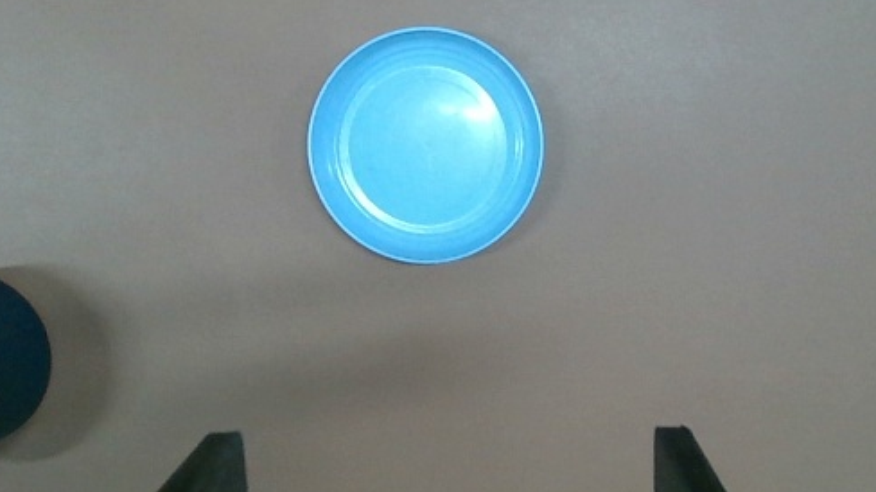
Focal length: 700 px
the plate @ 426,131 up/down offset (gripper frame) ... 5.7 centimetres up.
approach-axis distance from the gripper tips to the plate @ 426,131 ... 43.8 centimetres.
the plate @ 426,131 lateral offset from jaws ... 4.4 centimetres left.
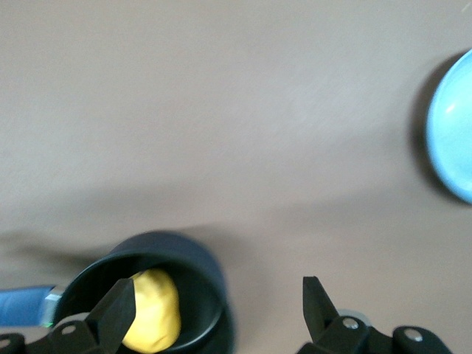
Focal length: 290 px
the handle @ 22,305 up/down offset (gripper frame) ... 6.6 centimetres down.
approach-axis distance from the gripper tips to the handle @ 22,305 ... 8.6 centimetres.
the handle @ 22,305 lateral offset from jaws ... 18.3 centimetres left.
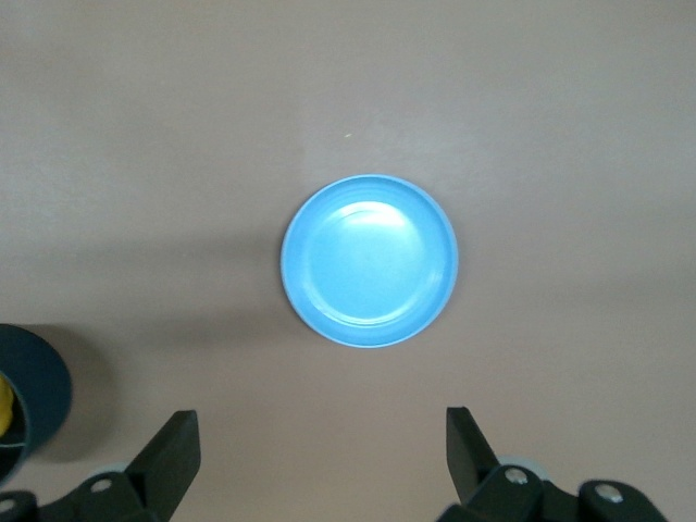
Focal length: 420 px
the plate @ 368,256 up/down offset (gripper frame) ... 3.0 centimetres up.
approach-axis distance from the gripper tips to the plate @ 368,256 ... 32.6 centimetres.
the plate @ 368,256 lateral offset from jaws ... 3.4 centimetres right.
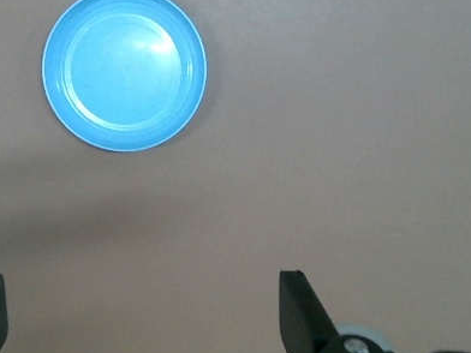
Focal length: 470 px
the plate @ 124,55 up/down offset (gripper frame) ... 8.0 centimetres up.
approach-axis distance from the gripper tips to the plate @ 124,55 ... 41.6 centimetres.
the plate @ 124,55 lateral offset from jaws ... 4.5 centimetres left.
